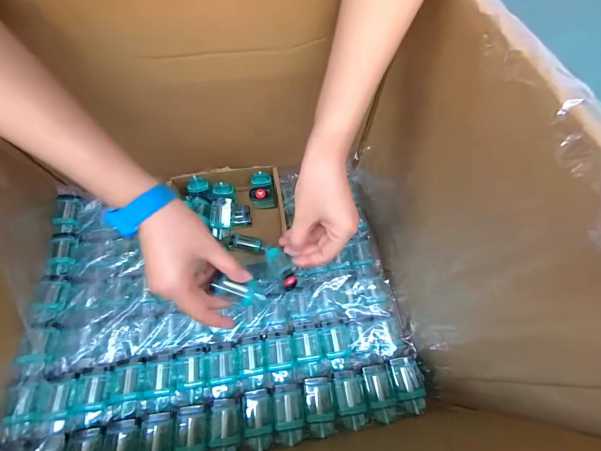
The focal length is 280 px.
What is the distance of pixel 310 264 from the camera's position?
1.033 ft

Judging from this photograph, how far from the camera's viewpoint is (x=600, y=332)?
0.17 meters

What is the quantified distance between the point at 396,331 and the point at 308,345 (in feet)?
0.40

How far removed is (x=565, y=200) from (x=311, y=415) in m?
0.32

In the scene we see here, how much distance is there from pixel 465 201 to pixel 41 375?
1.648ft

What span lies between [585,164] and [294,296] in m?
0.34

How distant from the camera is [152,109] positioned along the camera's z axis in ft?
1.18

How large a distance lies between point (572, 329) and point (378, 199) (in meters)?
0.26

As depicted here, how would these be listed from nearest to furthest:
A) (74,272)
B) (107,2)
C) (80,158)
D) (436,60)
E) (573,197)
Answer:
(573,197)
(80,158)
(436,60)
(107,2)
(74,272)

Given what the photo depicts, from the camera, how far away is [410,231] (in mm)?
352

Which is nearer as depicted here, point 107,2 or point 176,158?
point 107,2

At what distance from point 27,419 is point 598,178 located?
0.54m

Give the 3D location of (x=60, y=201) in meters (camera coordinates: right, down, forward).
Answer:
(-0.352, -0.035, 0.411)

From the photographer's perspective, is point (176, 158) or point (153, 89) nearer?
point (153, 89)

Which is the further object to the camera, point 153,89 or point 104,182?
point 153,89

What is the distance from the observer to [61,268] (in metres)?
0.39

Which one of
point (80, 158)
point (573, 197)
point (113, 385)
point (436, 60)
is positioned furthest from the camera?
point (113, 385)

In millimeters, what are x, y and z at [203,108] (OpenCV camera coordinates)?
(-135, -163, 389)

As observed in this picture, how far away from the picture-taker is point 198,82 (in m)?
0.38

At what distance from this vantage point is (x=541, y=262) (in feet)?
0.66

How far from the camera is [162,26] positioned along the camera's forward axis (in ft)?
1.10

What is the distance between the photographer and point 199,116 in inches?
15.37

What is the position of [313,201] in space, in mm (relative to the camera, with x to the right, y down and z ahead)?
(13, -23, 276)
